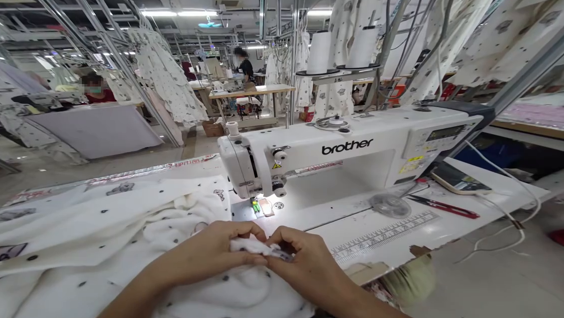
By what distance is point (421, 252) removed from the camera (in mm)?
273

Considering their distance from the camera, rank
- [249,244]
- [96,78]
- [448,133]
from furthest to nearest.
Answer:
[96,78] → [448,133] → [249,244]

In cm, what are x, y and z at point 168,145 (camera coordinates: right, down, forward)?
(-168.3, -26.0, 215.9)

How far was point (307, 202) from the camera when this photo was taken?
359mm

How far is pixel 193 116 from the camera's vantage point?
200.4 centimetres

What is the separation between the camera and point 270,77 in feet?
7.94

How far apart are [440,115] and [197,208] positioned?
511 mm

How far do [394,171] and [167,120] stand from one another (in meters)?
2.50

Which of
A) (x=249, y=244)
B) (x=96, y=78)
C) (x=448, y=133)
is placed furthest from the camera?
(x=96, y=78)

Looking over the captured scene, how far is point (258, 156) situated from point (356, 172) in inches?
14.42

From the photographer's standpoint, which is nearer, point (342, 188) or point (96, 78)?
point (342, 188)

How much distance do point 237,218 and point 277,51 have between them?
2877 mm

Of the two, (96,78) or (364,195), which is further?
(96,78)

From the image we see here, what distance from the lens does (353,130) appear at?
244 mm

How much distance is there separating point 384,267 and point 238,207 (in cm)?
28.1

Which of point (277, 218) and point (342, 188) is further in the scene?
point (342, 188)

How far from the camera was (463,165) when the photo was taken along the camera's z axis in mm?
493

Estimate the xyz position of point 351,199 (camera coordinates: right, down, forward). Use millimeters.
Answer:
(154, 120, 370)

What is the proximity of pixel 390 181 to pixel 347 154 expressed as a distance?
219mm

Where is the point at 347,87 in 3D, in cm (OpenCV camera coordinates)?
(40.3, -58.6, 102.3)

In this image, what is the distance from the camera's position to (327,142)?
231 mm

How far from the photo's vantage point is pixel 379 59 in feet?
1.59

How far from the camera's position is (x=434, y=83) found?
1.46 metres
